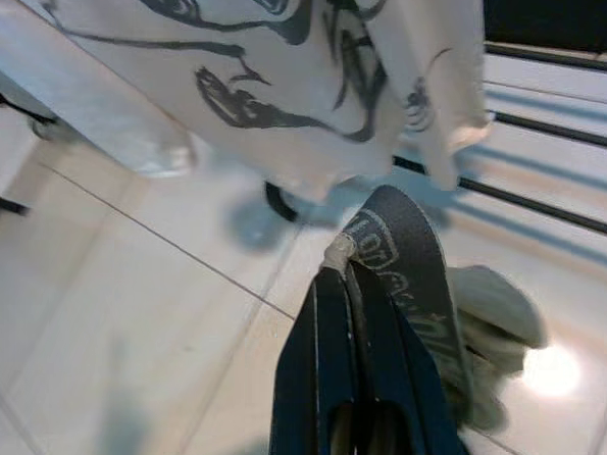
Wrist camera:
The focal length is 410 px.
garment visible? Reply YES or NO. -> YES
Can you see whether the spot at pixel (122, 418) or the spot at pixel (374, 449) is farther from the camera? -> the spot at pixel (122, 418)
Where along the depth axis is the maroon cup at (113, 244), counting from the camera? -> no maroon cup visible
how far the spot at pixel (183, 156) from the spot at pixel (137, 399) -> about 63.0 centimetres
